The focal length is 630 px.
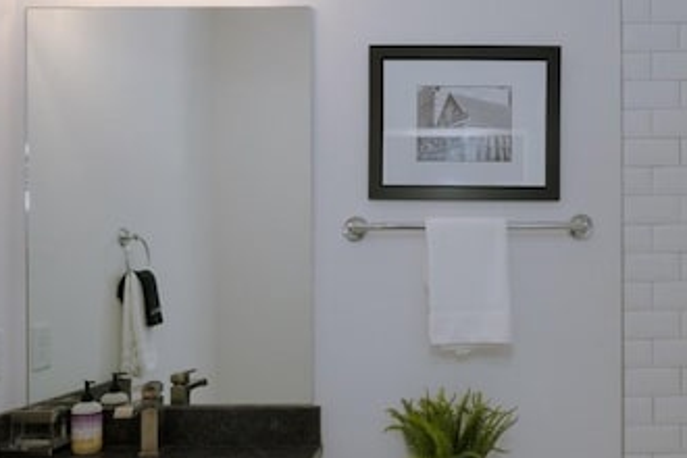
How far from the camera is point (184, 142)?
176 centimetres

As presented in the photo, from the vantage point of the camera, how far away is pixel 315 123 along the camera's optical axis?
1713mm

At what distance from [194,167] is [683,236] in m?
1.29

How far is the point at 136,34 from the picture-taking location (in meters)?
1.79

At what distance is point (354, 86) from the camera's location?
1702mm

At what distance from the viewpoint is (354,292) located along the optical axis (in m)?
1.67

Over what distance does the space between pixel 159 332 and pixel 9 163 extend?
57 centimetres

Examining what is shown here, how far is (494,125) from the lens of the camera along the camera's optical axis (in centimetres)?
162

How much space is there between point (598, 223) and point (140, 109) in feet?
4.04

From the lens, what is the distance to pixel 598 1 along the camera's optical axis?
160cm

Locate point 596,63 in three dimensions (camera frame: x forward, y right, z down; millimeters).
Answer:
(1596, 665, -434)

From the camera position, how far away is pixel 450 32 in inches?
65.4

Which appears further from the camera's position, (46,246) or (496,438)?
(46,246)

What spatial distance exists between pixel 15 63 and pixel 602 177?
1550mm

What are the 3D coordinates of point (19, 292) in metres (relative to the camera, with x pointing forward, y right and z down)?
(1.79, -0.82, 0.17)

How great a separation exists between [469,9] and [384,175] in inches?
19.2

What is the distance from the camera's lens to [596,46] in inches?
62.9

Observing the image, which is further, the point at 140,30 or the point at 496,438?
the point at 140,30

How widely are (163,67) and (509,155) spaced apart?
3.04ft

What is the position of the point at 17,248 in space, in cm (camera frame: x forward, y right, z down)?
(180, -82, 6)
